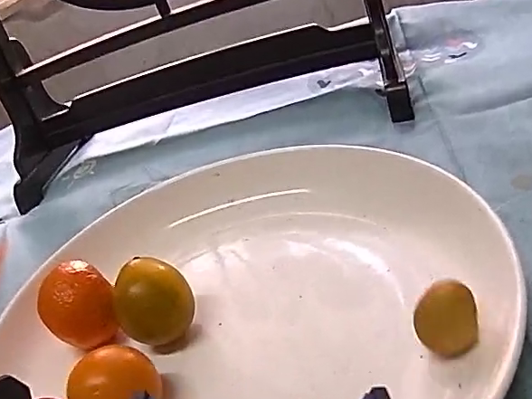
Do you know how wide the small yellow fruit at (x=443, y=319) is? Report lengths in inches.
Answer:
0.9
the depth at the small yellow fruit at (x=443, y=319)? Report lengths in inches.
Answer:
7.8
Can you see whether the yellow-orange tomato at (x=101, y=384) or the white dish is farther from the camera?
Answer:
white dish
